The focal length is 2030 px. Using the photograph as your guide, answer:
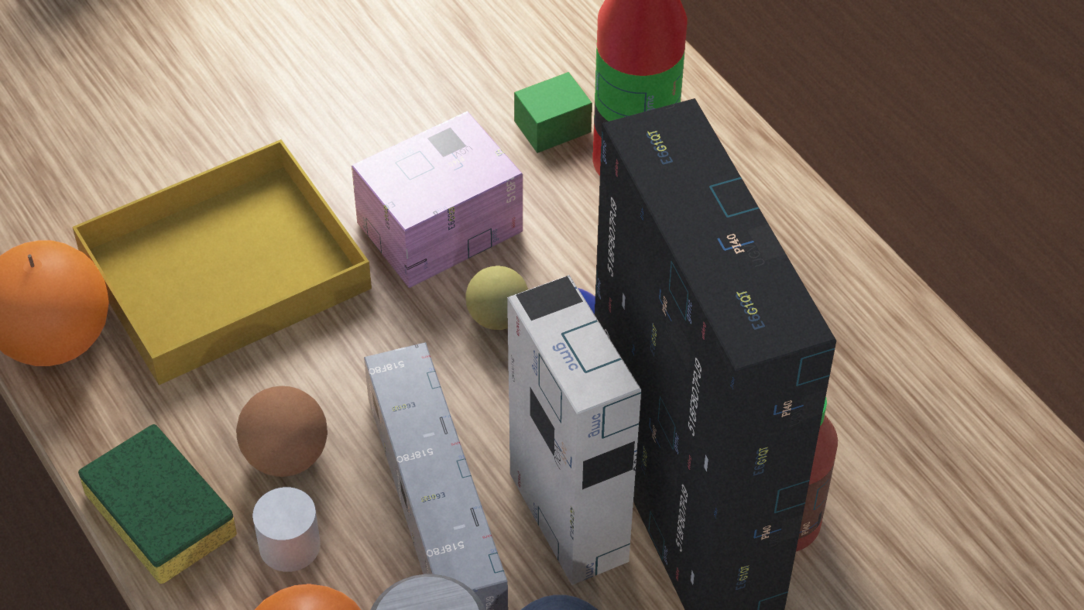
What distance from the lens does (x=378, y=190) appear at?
1366 millimetres

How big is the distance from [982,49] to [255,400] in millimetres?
1840

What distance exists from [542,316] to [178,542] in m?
0.275

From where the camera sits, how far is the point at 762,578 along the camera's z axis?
3.902 ft

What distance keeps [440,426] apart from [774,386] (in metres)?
0.294

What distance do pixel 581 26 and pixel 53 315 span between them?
0.480m

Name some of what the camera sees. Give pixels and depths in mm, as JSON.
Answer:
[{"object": "box", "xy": [571, 427], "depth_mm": 1124}]

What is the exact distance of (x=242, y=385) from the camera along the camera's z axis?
1341 millimetres

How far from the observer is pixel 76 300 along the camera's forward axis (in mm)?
1304

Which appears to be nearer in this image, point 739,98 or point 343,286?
point 343,286

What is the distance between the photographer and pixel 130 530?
4.067 feet

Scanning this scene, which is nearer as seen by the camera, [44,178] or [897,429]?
[897,429]

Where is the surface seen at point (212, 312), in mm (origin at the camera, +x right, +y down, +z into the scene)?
(-223, 5, 1375)

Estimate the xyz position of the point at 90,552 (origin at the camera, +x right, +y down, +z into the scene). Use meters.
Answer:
(-0.522, 0.286, 2.350)

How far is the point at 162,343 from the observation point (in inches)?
53.48

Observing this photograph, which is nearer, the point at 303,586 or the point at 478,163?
the point at 303,586

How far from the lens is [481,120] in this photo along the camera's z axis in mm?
1492

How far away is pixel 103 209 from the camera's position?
143.6 centimetres
